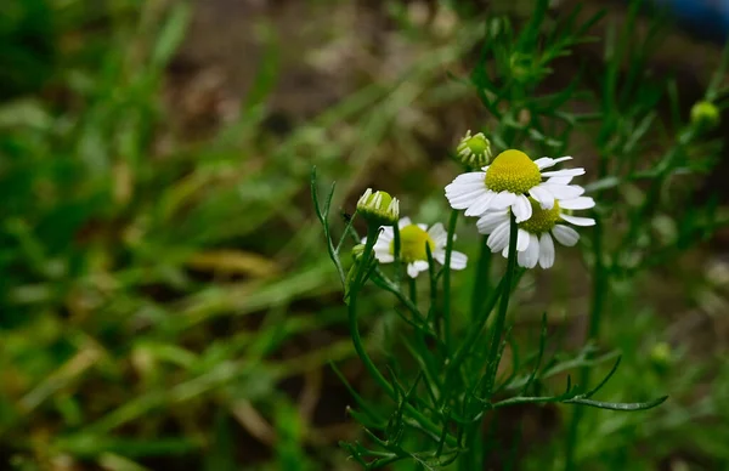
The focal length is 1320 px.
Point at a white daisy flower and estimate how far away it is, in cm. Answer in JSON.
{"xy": [513, 186], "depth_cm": 19.3}
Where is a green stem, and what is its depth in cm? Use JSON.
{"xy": [360, 344], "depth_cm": 20.3}
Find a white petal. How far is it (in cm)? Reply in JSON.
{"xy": [563, 191], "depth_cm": 19.0}
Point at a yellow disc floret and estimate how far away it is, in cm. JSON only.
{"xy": [513, 172], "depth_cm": 19.4}
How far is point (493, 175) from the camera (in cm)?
19.5
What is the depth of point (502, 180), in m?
0.194
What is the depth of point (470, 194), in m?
0.194
